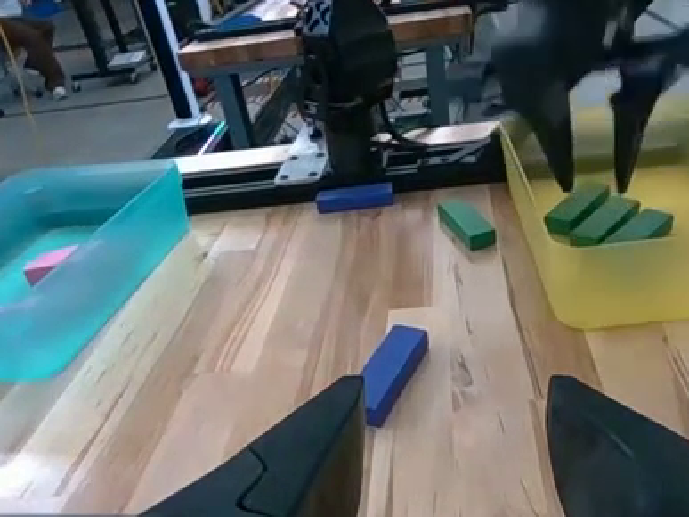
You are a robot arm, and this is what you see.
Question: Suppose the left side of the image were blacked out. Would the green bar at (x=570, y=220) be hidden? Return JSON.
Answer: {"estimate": "no"}

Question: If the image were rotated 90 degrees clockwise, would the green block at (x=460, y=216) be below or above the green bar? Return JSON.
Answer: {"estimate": "above"}

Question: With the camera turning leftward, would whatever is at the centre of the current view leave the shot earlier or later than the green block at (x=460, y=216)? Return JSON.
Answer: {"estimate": "later"}

